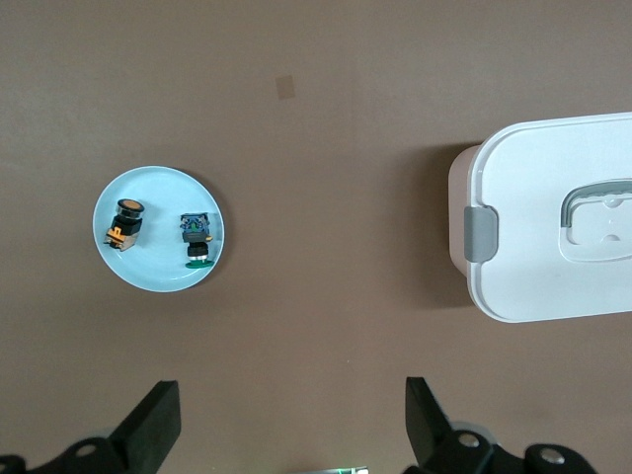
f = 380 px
Check whether the distance from the camera to the surface at x=242, y=29 is below 250 mm. Yes or no? No
Identify whichever of the surface at x=476, y=164 and the surface at x=327, y=389 lies farther from the camera. The surface at x=327, y=389
Distance, the surface at x=476, y=164 to the surface at x=311, y=29? 289 mm
